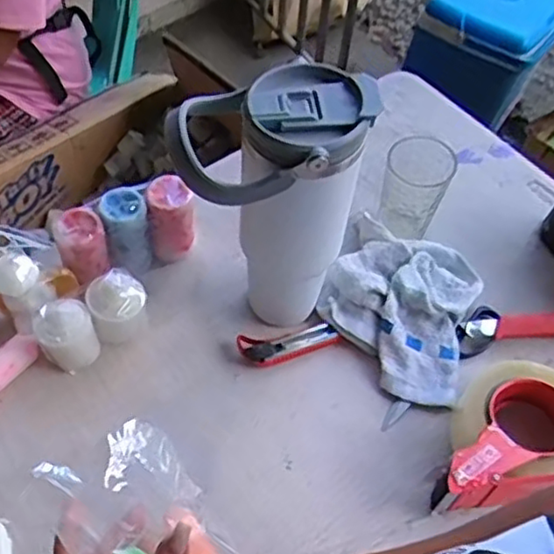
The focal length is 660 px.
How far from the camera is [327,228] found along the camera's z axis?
64.8cm

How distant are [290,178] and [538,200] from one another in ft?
1.493

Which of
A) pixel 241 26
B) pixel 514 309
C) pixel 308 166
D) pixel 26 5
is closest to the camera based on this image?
pixel 308 166

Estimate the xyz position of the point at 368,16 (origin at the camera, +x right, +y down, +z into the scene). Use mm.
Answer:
(301, -877, 2381)

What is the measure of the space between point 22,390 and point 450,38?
140.5cm

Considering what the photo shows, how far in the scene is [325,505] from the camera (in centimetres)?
61.3

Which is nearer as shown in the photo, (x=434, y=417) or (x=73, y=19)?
(x=434, y=417)

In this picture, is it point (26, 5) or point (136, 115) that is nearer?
point (26, 5)

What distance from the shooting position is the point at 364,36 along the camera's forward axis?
91.21 inches

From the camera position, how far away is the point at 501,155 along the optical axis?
89.8cm

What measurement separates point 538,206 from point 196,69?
557 millimetres

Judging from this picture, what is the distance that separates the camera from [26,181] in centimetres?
110.3

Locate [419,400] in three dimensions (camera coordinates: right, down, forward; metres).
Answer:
(0.144, 0.126, 0.682)

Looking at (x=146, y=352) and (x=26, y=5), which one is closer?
(x=146, y=352)

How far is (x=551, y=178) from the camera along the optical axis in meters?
0.870

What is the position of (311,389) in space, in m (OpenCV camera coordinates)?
(0.035, 0.117, 0.686)

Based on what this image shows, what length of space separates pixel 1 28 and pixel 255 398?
77.3 cm

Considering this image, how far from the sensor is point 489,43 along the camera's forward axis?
1674 millimetres

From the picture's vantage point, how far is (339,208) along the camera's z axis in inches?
24.74

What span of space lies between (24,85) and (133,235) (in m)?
0.631

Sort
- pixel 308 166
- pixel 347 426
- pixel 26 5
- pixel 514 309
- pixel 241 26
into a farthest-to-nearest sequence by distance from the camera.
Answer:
pixel 241 26 → pixel 26 5 → pixel 514 309 → pixel 347 426 → pixel 308 166

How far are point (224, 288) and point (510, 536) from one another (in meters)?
0.521

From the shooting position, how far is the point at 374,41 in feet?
7.457
